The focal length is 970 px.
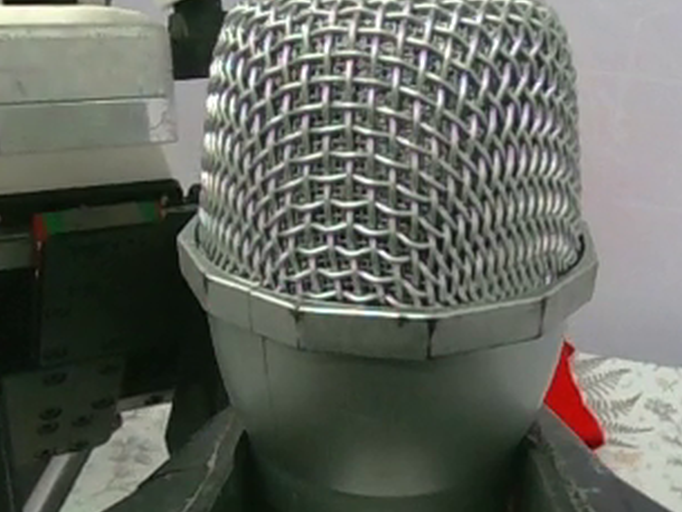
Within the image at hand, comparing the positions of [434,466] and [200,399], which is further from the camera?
[200,399]

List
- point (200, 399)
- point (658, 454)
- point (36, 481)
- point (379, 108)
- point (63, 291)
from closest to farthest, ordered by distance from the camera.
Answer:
point (379, 108), point (63, 291), point (200, 399), point (36, 481), point (658, 454)

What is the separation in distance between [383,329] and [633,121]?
660 mm

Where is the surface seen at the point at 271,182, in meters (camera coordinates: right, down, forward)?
(-0.007, -0.007, 0.100)

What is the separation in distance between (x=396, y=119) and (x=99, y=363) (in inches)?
7.16

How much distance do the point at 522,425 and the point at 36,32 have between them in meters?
0.122

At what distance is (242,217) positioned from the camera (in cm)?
10.3

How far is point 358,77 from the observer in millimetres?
96

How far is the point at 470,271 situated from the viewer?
9.8 centimetres

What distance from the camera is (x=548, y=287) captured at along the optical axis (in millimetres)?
103

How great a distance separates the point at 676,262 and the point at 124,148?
0.628 metres

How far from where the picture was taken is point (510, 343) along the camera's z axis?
102 millimetres

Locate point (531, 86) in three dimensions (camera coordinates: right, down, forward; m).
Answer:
(0.020, -0.018, 0.100)

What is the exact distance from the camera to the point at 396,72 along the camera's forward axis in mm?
95

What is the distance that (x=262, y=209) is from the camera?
10.1cm

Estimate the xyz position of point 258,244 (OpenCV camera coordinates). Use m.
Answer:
(-0.008, -0.001, 0.102)

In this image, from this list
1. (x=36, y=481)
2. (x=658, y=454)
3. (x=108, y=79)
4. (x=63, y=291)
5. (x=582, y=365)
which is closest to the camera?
(x=108, y=79)

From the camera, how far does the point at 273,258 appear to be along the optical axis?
10.1cm

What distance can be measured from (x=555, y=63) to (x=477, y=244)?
0.022 m

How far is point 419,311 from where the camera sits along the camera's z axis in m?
0.097

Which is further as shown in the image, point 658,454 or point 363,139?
point 658,454

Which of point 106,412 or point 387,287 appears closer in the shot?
point 387,287
